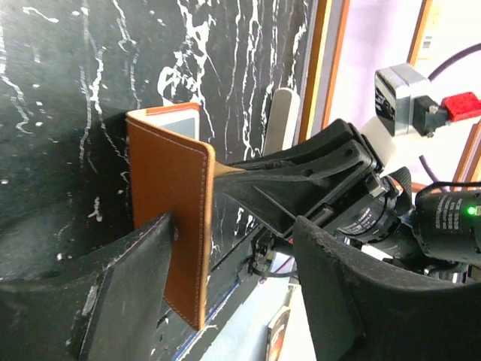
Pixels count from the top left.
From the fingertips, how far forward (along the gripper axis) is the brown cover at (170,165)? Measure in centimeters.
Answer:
1.9 cm
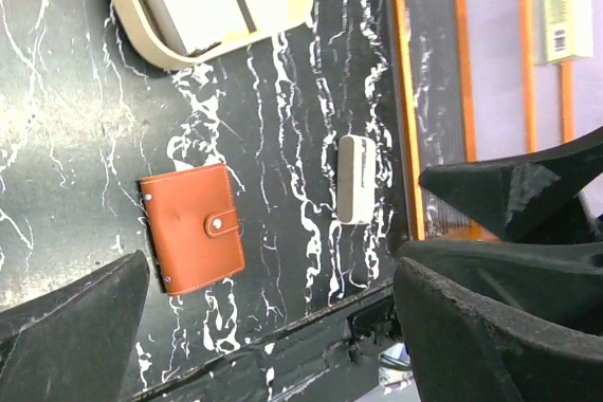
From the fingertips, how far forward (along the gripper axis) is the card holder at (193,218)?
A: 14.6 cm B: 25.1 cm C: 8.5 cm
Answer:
A
